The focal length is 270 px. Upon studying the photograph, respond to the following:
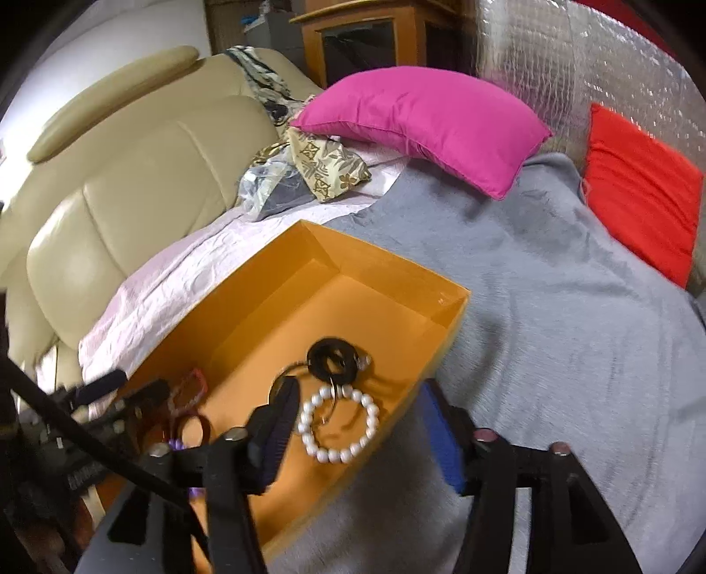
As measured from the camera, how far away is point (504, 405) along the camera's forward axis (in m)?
0.199

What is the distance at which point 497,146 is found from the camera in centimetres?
25.1

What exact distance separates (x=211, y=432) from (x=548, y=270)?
1.415 feet

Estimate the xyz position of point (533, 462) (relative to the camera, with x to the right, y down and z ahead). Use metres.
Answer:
(0.056, 0.048, 0.062)

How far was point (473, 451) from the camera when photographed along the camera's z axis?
0.071 metres

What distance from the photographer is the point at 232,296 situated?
25.5 cm

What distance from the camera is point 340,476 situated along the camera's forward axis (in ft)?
0.430

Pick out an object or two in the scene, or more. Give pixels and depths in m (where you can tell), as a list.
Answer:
- patterned cloth [327,168]: 0.428 m
- pearl bracelet [340,422]
- red cushion [640,186]
- grey blanket [552,309]: 0.256 m
- magenta pillow [419,124]: 0.272 m

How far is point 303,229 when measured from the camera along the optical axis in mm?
287

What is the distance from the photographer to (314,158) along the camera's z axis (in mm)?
435

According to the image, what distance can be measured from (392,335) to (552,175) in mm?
422

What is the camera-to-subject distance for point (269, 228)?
0.408 metres

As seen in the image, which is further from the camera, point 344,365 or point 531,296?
point 531,296

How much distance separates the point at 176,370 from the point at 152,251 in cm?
28.7

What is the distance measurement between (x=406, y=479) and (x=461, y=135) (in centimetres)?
35.7

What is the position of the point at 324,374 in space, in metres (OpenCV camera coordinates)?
(-0.028, 0.054, 0.223)

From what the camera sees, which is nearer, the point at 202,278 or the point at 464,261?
the point at 464,261

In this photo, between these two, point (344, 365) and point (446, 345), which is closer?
point (446, 345)
